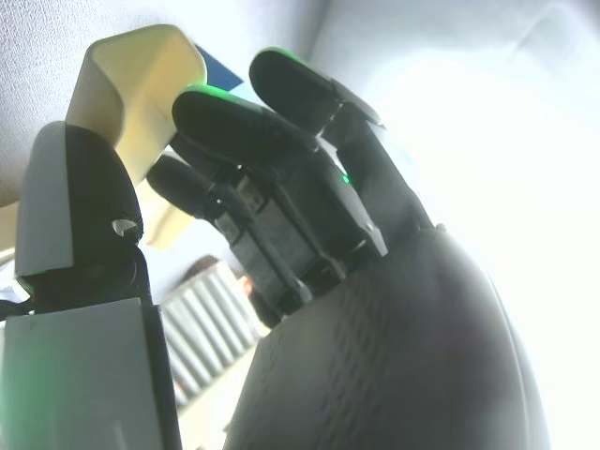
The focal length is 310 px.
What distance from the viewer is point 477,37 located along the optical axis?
0.620 ft

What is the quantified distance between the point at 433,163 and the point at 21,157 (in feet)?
0.862

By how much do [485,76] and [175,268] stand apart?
33.4 cm

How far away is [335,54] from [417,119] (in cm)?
9.0

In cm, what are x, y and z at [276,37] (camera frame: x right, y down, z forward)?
(-3.2, -14.4, 21.9)

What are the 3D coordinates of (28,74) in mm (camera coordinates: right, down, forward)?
(-111, -63, 113)

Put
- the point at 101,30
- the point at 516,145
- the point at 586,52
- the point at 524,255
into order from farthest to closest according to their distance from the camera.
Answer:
the point at 524,255
the point at 516,145
the point at 586,52
the point at 101,30

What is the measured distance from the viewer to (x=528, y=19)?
170 millimetres

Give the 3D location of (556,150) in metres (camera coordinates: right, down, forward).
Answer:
(0.154, -0.059, 0.201)

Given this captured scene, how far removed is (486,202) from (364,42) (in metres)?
0.161

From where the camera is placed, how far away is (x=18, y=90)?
0.113m

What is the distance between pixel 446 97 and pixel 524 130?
5.7cm

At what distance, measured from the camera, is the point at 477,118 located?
0.218 m

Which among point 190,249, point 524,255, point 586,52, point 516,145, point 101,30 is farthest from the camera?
point 190,249

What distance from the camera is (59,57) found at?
0.388 feet

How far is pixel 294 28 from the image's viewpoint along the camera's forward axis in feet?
0.754

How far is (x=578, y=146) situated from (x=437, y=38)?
114 mm

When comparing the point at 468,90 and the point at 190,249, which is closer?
the point at 468,90

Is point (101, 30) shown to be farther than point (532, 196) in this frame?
No

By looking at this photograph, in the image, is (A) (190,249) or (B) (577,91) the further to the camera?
(A) (190,249)

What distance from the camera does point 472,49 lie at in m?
0.194

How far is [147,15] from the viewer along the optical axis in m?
0.137

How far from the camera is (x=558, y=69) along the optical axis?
175 mm
